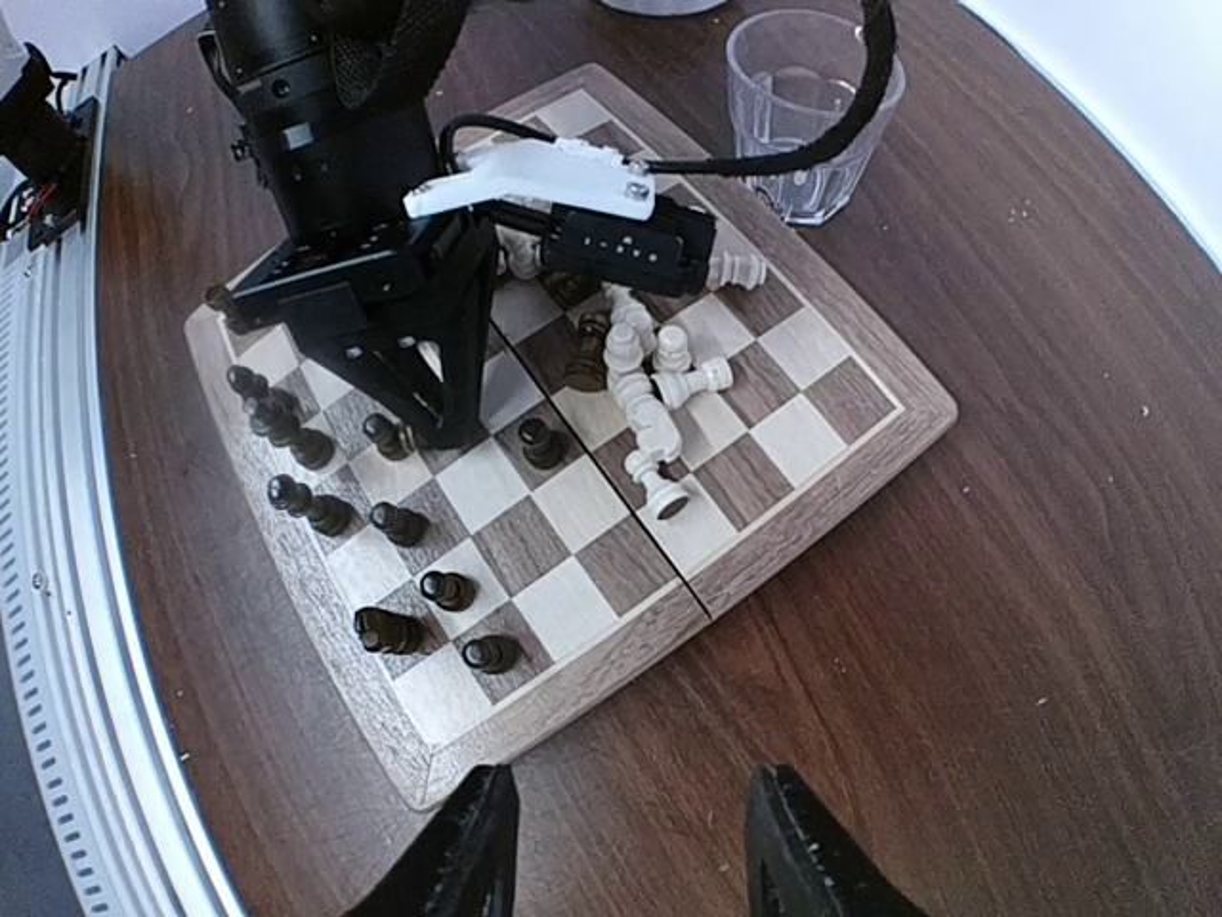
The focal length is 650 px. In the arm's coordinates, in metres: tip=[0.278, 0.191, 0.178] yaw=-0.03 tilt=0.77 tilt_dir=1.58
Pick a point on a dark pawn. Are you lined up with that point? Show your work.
Dark pawn: pixel (447, 591)
Going straight down, the gripper lands at: (646, 731)
Gap right in the picture: about -0.071 m
Gap up in the picture: about 0.053 m
Picture right, in the arm's axes = (cos(yaw), sin(yaw)) = (cos(-0.03), sin(-0.03)) = (1.000, -0.030)
Picture up, in the arm's axes = (-sin(yaw), cos(yaw)) = (0.030, 1.000)
Move = gap right * picture right + gap up * picture up = -0.071 * (1.000, -0.030) + 0.053 * (0.030, 1.000) = (-0.069, 0.055) m
Goal = tip + move = (0.278, 0.191) + (-0.069, 0.055) = (0.209, 0.246) m
Length of the move = sqrt((-0.069)^2 + 0.055^2) = 0.088 m
Lined up (within 0.02 m)? 0.088 >= 0.02, so no
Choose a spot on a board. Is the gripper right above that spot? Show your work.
Board: pixel (600, 587)
Going straight down, the gripper lands at: (646, 731)
Gap right in the picture: about -0.017 m
Gap up in the picture: about 0.058 m
Picture right, in the arm's axes = (cos(yaw), sin(yaw)) = (cos(-0.03), sin(-0.03)) = (1.000, -0.030)
Picture up, in the arm's axes = (-sin(yaw), cos(yaw)) = (0.030, 1.000)
Move = gap right * picture right + gap up * picture up = -0.017 * (1.000, -0.030) + 0.058 * (0.030, 1.000) = (-0.015, 0.059) m
Goal = tip + move = (0.278, 0.191) + (-0.015, 0.059) = (0.263, 0.250) m
Length of the move = sqrt((-0.015)^2 + 0.059^2) = 0.061 m
Lined up (within 0.02 m)? 0.061 >= 0.02, so no
